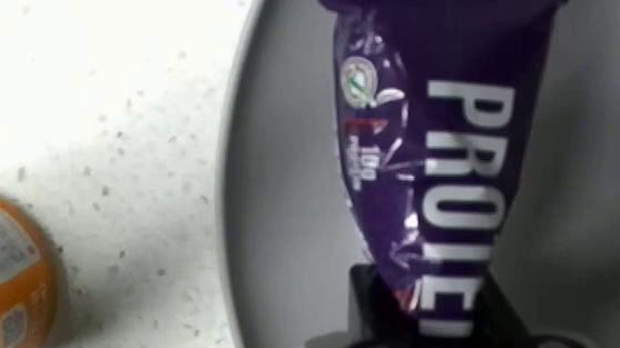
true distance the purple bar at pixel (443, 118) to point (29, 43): 12.7 cm
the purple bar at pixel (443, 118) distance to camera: 13.7 cm
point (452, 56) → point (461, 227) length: 2.9 cm
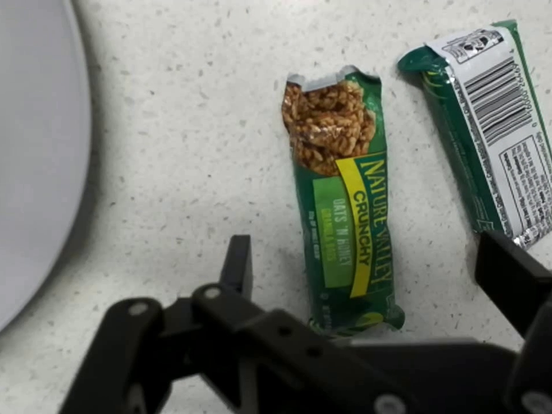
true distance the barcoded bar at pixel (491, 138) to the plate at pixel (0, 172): 21.2 cm
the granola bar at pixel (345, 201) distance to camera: 18.2 cm
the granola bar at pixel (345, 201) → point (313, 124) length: 3.6 cm
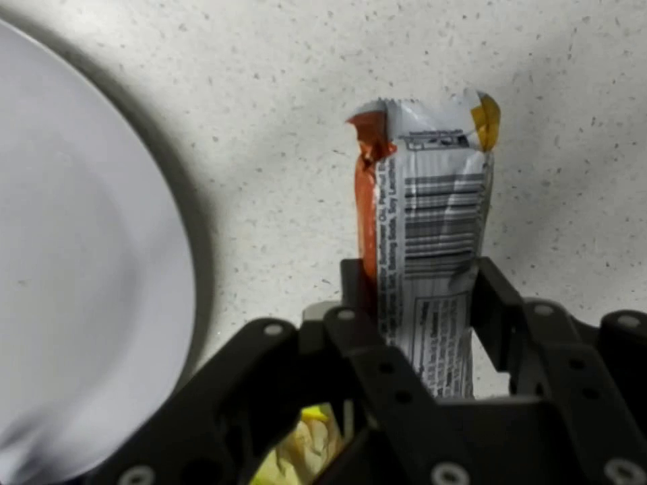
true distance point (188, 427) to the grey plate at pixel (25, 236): 20.5 cm
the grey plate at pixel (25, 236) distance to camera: 24.6 cm
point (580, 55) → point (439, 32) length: 7.1 cm
